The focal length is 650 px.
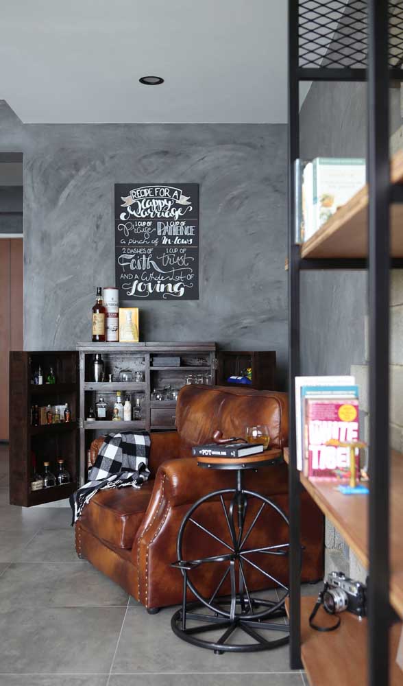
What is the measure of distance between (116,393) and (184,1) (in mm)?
2814

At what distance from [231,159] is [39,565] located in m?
3.27

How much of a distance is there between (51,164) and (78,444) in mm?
2194

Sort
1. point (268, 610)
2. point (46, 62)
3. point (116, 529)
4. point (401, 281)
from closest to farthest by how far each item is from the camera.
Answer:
point (401, 281) < point (268, 610) < point (116, 529) < point (46, 62)

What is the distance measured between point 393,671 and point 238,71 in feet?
11.8

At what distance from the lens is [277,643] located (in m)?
2.52

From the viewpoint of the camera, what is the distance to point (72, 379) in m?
4.76

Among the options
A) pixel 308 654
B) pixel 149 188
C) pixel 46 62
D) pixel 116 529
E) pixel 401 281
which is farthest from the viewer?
pixel 149 188

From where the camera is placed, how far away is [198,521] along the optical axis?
289 cm

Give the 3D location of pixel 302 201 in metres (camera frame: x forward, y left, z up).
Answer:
(1.76, -0.27, 0.38)

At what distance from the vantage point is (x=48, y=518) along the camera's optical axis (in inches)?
180

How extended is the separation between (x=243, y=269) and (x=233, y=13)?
6.77 feet

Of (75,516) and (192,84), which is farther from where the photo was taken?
(192,84)

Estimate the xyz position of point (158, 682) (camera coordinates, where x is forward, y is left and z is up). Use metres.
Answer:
(2.28, 0.15, -1.18)

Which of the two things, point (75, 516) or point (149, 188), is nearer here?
point (75, 516)

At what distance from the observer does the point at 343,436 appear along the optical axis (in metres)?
1.61

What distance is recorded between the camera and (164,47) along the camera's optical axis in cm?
382

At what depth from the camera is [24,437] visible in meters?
4.33

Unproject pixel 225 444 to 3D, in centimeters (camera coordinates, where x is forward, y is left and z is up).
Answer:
(285, -11, -44)

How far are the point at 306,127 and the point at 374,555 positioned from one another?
397 centimetres

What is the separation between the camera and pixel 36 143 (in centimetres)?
514

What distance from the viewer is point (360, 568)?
2598 mm
